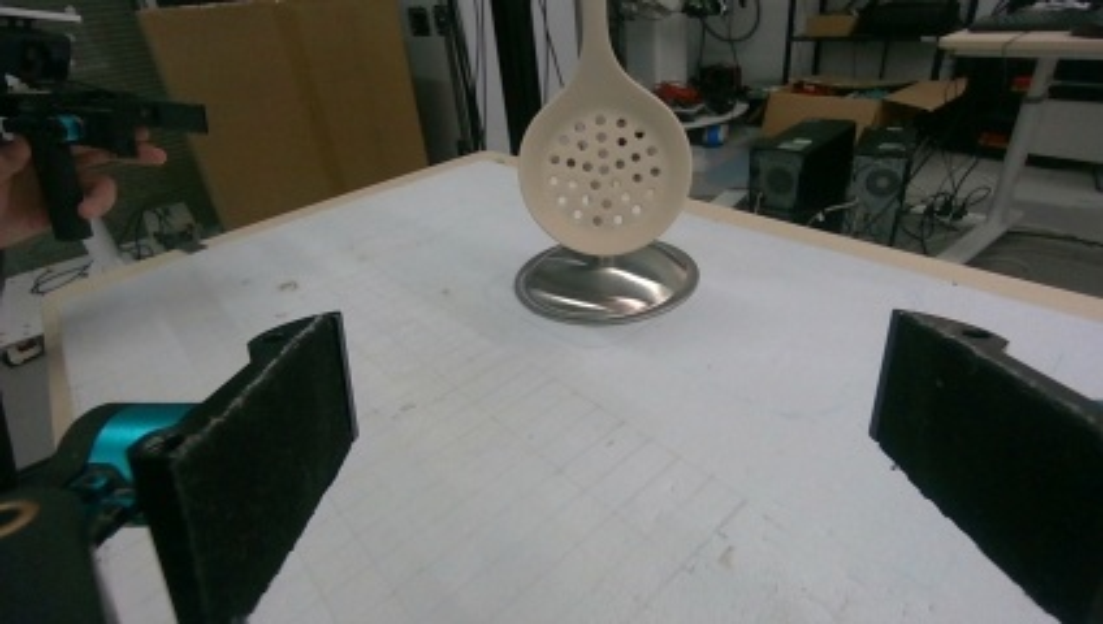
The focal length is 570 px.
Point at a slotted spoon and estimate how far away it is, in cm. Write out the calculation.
Position in the image: (607, 165)
Edge pixels: (545, 107), (689, 168)
Size in pixels = √((689 - 545)² + (168 - 107)²) = 156 px
Real size ≈ 9.0 cm
Depth = focal length · real size / size in pixels = 570 · 9.0 / 156 = 32.9 cm
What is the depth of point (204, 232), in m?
2.148
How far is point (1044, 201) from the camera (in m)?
1.891
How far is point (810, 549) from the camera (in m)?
0.233
